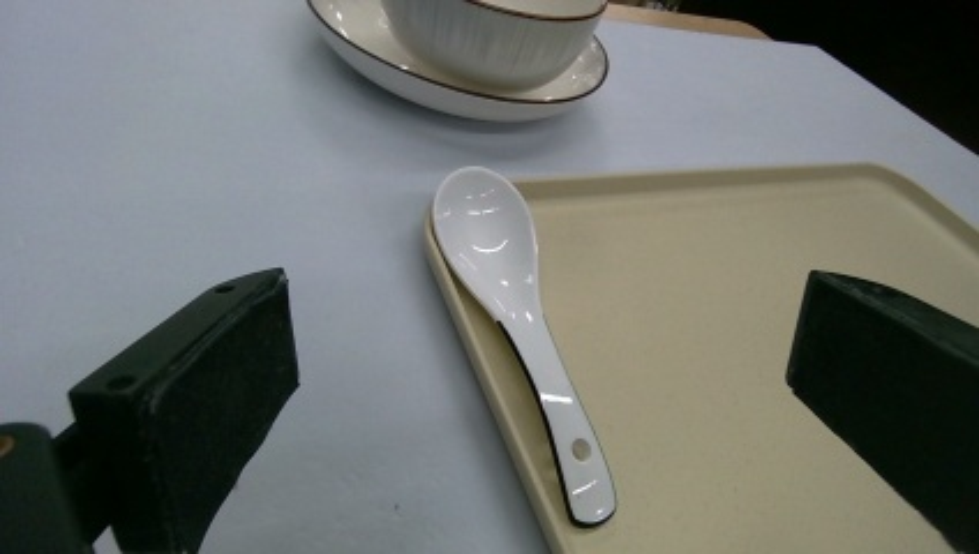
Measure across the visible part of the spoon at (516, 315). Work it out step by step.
Physical size ≈ 13.7 cm
Edge pixels: (462, 169), (594, 523)
Apparent size = √((594 - 462)² + (523 - 169)²) = 378 px
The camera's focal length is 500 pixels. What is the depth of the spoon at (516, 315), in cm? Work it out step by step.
Distance from the camera = focal length × physical size / apparent size = 500 × 13.7 / 378 = 18.1 cm
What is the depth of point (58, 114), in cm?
20.5
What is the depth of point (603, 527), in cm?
15.1
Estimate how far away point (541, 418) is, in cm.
16.4
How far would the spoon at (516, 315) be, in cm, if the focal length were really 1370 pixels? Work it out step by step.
Distance from the camera = focal length × physical size / apparent size = 1370 × 13.7 / 378 = 49.7 cm
